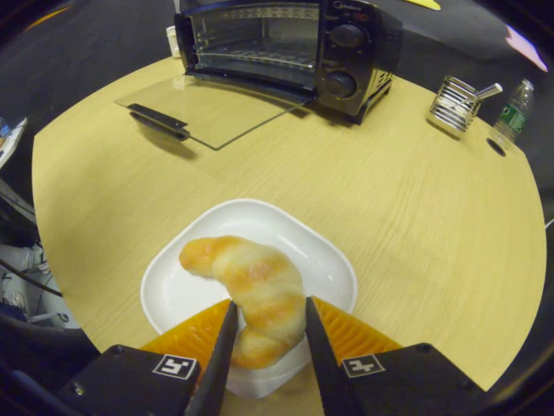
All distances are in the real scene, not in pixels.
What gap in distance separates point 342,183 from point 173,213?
0.172 metres

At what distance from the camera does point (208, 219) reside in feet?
0.648

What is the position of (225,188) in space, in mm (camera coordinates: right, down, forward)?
(-51, -22, 221)

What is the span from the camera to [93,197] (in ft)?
0.711

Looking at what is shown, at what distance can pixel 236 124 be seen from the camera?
0.281 metres

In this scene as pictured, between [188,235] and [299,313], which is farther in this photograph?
[188,235]

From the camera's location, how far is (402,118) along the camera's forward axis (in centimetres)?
30.5

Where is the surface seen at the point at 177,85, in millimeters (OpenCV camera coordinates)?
(-204, -293, 369)

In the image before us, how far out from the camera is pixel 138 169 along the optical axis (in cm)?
24.2

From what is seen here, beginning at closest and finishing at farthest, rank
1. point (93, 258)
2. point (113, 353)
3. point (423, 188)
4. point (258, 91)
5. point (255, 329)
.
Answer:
point (113, 353) < point (255, 329) < point (93, 258) < point (423, 188) < point (258, 91)

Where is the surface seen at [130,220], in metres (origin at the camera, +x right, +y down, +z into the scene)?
(-0.153, 0.013, 0.200)

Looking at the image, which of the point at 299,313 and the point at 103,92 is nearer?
the point at 299,313

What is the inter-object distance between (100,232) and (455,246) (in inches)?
14.97

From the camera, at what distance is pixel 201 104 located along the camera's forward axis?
0.315m

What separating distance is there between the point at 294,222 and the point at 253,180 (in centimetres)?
6.8

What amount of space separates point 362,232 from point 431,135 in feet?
0.834

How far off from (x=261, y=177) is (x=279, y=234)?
0.075 metres

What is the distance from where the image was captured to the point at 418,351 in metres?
0.062

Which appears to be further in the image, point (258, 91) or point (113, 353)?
point (258, 91)

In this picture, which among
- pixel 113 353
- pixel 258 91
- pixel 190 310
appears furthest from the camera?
pixel 258 91

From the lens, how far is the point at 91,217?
20.0cm

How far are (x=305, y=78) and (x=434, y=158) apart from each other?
8.77 inches

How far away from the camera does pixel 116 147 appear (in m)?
0.271
